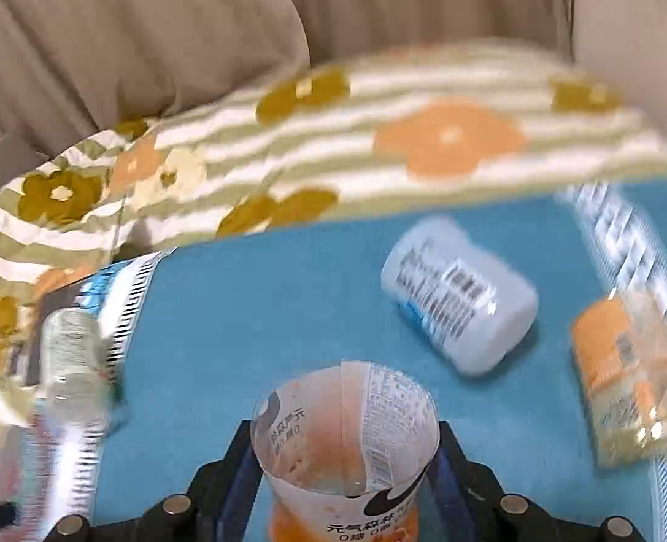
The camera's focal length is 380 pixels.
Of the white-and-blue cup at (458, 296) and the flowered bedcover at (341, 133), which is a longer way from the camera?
The flowered bedcover.
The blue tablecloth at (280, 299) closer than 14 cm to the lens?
No.
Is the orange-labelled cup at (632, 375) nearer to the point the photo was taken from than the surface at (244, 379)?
Yes.
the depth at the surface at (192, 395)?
Roughly 25.4 cm.
